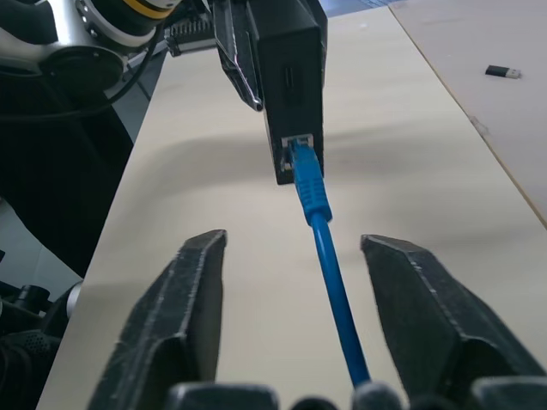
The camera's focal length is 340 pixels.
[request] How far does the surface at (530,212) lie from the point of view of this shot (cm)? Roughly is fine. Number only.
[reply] 26
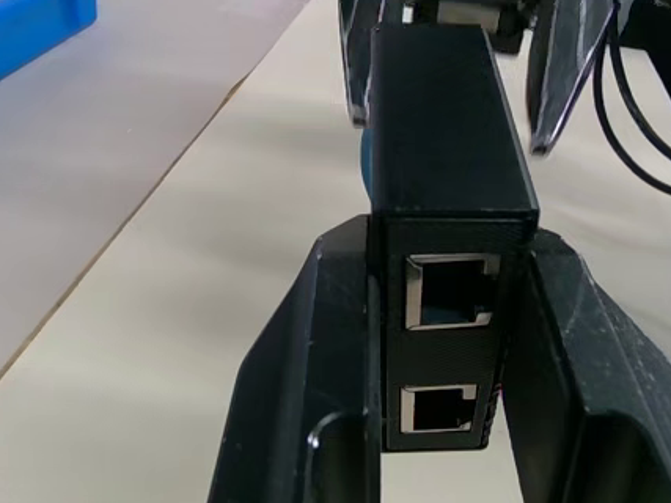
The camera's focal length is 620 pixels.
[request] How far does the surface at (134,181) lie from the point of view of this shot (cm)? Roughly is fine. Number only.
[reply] 39
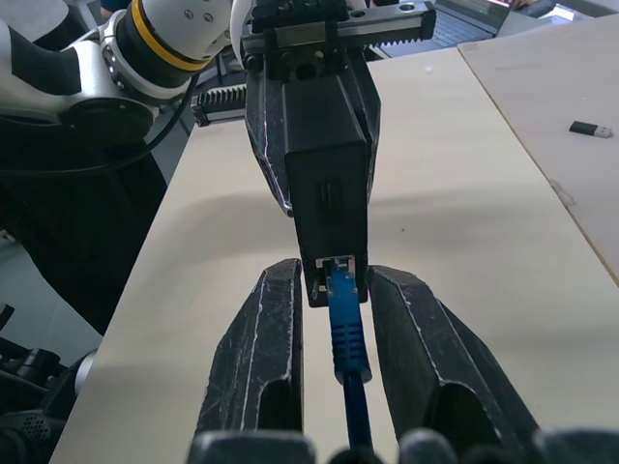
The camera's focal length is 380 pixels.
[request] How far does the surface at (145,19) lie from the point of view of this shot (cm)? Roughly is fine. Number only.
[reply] 23
